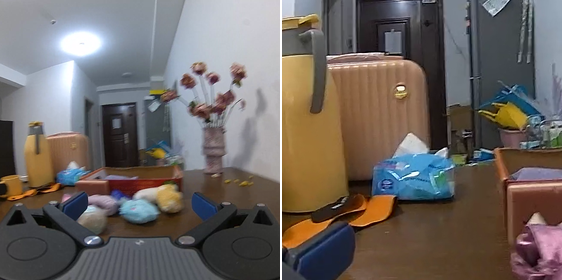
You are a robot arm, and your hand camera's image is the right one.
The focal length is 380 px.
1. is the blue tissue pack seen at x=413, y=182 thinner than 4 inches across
No.
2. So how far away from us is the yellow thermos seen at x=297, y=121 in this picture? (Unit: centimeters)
54.1 centimeters.
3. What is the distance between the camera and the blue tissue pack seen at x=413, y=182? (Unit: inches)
24.2 inches.
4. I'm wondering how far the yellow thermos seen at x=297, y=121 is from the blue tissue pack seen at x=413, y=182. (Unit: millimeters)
211 millimeters.
